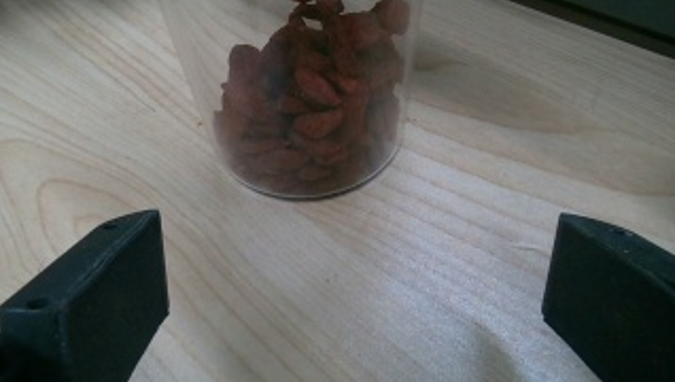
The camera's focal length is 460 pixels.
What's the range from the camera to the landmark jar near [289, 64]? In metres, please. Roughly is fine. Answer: Depth: 0.10 metres.
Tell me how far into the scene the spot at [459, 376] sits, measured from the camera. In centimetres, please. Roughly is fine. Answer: 11 centimetres or so.
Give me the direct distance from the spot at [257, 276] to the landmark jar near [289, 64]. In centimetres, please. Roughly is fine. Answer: They're about 6 centimetres apart.
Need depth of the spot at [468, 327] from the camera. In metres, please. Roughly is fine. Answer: Roughly 0.12 metres.
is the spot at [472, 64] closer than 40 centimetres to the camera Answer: yes
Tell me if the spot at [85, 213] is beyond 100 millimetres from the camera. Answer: yes
